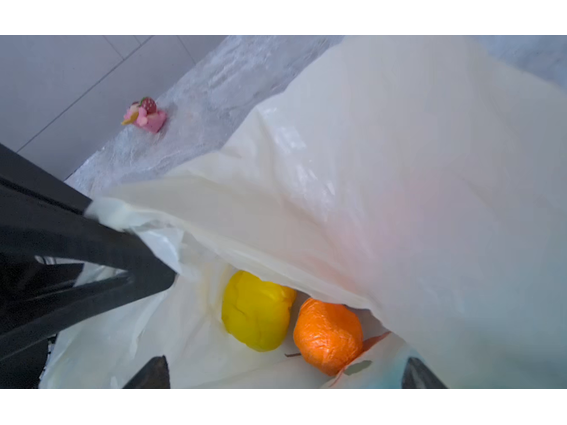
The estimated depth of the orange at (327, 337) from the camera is 9 inches.
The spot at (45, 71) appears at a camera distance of 18 inches.
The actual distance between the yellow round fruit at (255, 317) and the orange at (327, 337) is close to 2 inches.
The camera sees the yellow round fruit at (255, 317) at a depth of 9 inches.
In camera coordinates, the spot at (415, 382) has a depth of 3 inches.
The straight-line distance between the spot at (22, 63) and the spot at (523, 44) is 26 inches.
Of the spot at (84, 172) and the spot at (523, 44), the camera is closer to the spot at (523, 44).
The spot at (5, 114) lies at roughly 18 inches from the camera.
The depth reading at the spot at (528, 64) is 12 inches.
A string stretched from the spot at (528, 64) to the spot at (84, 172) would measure 25 inches.
